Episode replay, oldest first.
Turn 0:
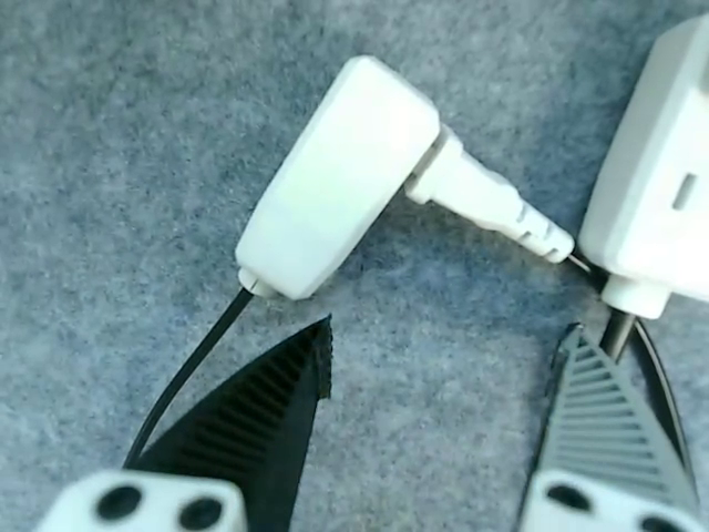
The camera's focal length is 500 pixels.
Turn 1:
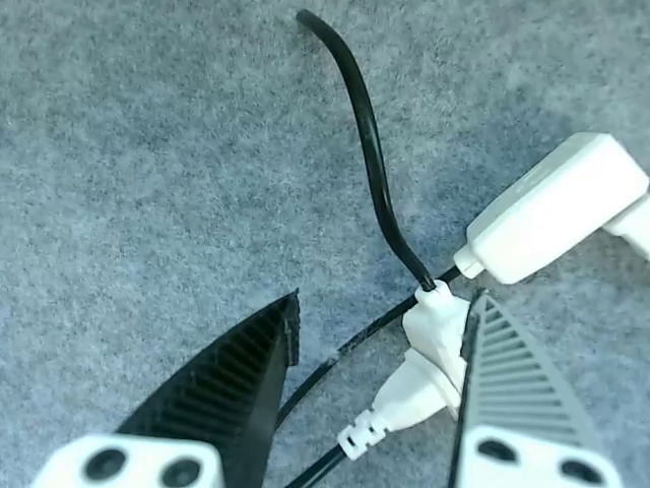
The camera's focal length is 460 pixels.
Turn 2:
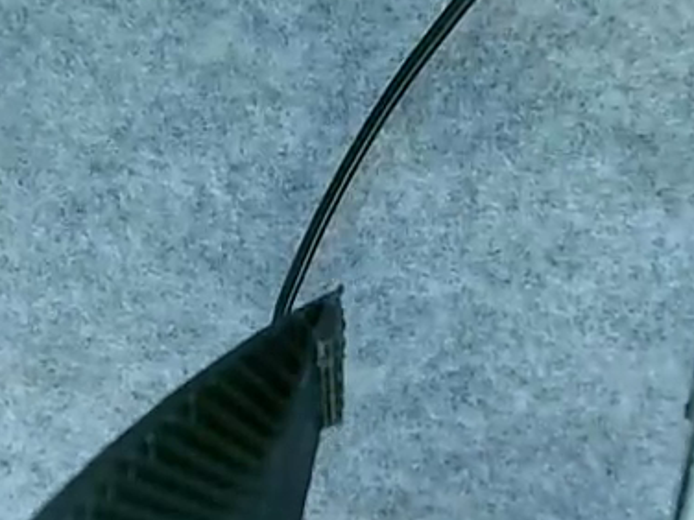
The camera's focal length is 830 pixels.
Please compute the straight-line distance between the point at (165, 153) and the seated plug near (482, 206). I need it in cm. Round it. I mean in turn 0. Close to 8 centimeters.
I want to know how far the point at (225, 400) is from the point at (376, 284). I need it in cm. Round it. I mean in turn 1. It comes to 10 centimeters.
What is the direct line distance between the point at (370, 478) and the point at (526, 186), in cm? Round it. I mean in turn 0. Roughly 10 centimeters.
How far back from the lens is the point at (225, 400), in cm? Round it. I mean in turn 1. Depth: 9 centimeters.
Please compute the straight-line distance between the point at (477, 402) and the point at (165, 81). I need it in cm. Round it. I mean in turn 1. That's roughly 18 centimeters.
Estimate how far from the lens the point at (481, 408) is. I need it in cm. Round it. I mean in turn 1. I'd say 9 centimeters.
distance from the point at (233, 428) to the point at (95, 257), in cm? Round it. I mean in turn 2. It's about 12 centimeters.
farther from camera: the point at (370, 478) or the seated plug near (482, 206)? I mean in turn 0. My answer is the point at (370, 478).
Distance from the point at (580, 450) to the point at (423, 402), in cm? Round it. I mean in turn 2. Close to 4 centimeters.
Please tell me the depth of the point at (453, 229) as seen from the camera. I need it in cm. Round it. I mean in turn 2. Looks like 18 centimeters.
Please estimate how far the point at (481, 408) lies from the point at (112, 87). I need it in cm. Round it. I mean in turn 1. I'd say 20 centimeters.
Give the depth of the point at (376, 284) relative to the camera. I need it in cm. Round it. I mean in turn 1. 18 centimeters.
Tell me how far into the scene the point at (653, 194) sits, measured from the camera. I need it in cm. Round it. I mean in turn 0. The camera is 10 centimeters from the point at (653, 194).
